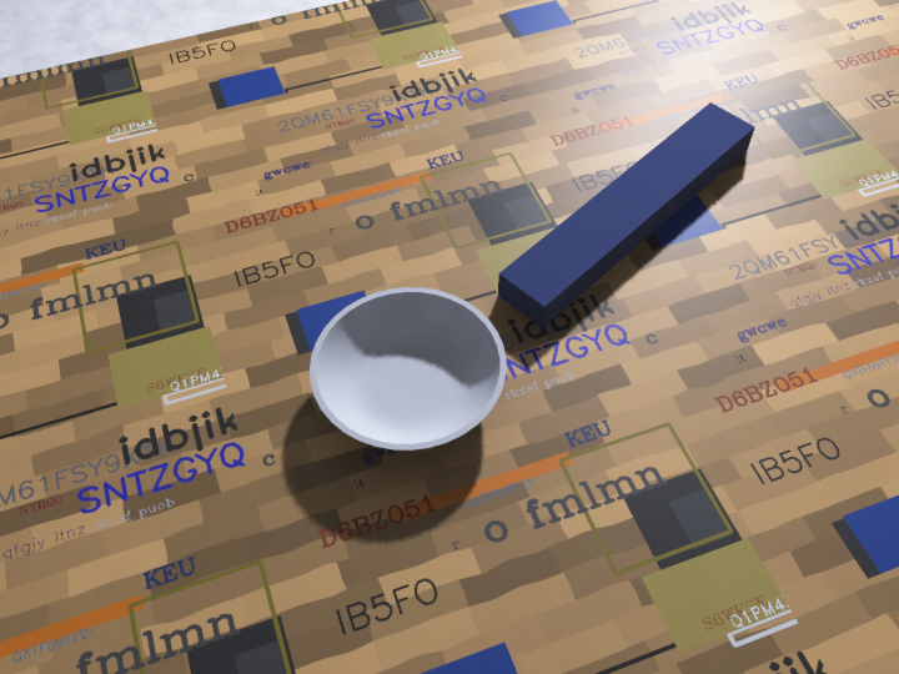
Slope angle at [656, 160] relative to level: 0 deg
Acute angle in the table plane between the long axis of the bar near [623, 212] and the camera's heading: 46 deg
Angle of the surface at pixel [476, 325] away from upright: 32 deg
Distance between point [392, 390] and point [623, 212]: 15.6 centimetres
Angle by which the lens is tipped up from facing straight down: 36 deg
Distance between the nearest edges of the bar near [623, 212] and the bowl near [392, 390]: 2.6 centimetres
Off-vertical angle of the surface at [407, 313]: 41 deg
